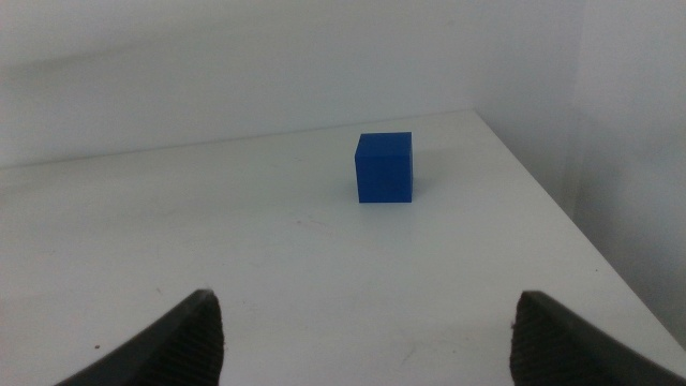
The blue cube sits 319 millimeters from the gripper's fingertips.
